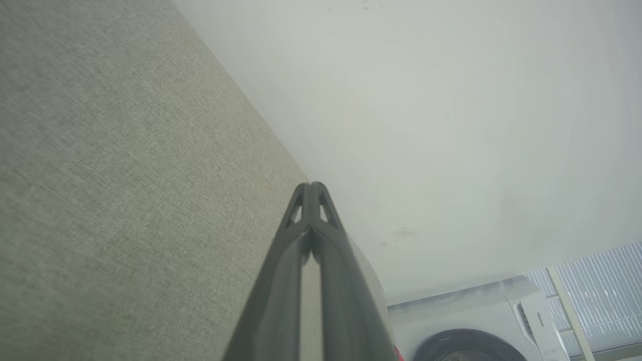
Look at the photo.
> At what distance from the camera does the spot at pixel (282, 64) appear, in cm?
55.6 cm.
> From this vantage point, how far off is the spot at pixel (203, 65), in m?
0.309 m.
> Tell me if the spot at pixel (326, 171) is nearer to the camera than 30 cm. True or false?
False.
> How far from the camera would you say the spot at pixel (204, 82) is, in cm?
29.3 cm.
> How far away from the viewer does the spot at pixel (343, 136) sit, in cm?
65.9 cm.
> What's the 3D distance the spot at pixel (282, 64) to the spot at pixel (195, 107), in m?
0.348 m.
